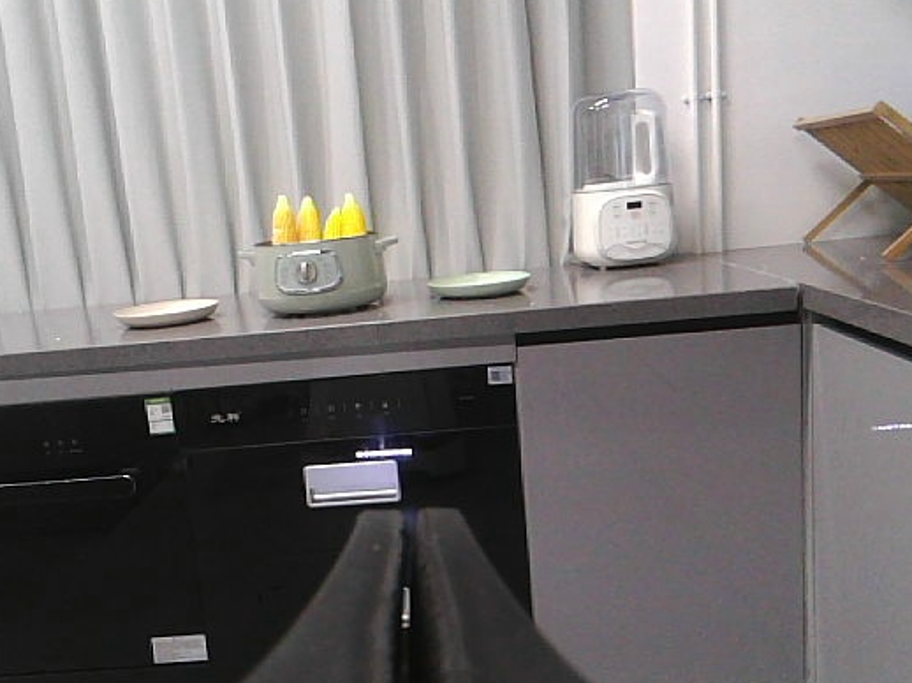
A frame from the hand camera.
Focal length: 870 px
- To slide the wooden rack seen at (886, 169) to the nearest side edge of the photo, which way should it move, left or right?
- Right
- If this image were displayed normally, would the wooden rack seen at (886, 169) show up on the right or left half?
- Right
